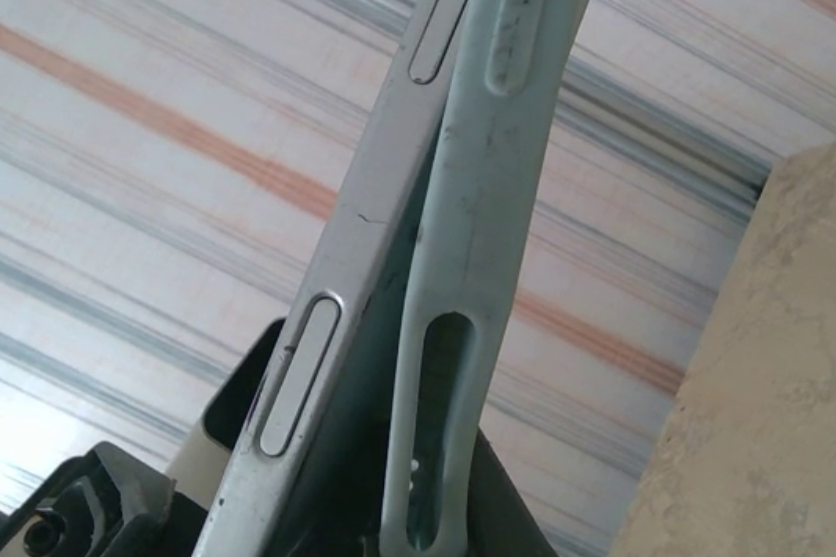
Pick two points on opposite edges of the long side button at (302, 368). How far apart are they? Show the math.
True size ≈ 2.0 cm
Edges: (268, 454), (331, 300)
Apparent size = √((331 − 268)² + (454 − 300)²) = 166 px
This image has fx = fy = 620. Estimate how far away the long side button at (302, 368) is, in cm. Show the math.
Distance from the camera = focal length × true size ÷ apparent size = 620 × 2.0 ÷ 166 = 7.5 cm
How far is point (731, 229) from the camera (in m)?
0.75
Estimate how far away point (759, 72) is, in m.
0.57
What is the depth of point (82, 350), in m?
0.67
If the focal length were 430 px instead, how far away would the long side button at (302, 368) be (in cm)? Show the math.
Distance from the camera = focal length × true size ÷ apparent size = 430 × 2.0 ÷ 166 = 5.2 cm
